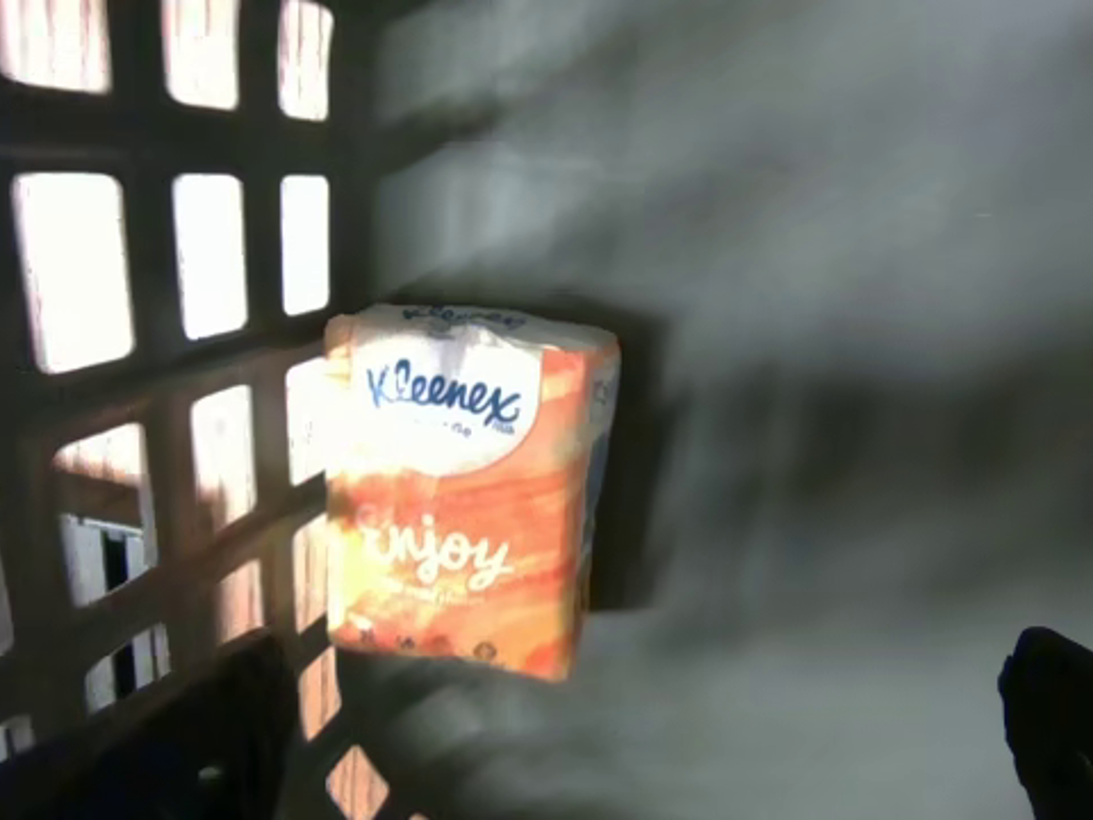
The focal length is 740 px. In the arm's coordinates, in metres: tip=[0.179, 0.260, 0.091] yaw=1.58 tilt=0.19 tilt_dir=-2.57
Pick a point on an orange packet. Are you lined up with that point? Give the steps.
Orange packet: pixel (470, 386)
Going straight down, the gripper lands at: (670, 465)
Error right in the picture: about -0.036 m
Error up in the picture: about 0.024 m
Picture right, in the arm's axes = (cos(yaw), sin(yaw)) = (cos(1.58), sin(1.58)) = (-0.009, 1.000)
Picture up, in the arm's axes = (-sin(yaw), cos(yaw)) = (-1.000, -0.009)
Move = error right * picture right + error up * picture up = -0.036 * (-0.009, 1.000) + 0.024 * (-1.000, -0.009) = (-0.024, -0.036) m
Goal = tip + move = (0.179, 0.260) + (-0.024, -0.036) = (0.155, 0.224) m
Length of the move = sqrt((-0.024)^2 + (-0.036)^2) = 0.043 m
Lined up (within 0.02 m)? 0.043 >= 0.02, so no
